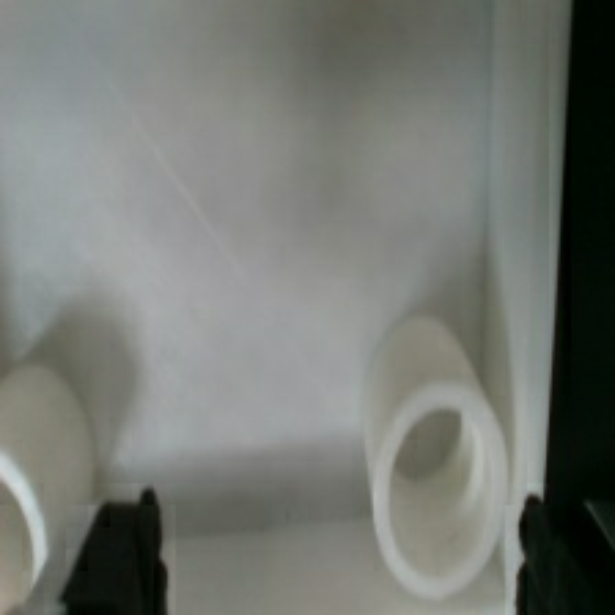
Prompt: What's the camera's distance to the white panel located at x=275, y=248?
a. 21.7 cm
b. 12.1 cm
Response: b. 12.1 cm

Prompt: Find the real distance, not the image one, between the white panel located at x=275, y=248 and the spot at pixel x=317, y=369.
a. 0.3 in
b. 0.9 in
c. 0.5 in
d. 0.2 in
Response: b. 0.9 in

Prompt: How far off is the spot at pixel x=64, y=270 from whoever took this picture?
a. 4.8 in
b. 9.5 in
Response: a. 4.8 in

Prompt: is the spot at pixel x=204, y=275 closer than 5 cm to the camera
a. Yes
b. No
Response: b. No

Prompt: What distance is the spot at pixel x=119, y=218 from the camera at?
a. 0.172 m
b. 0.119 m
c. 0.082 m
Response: b. 0.119 m

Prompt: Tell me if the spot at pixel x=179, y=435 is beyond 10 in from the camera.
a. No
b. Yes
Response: a. No

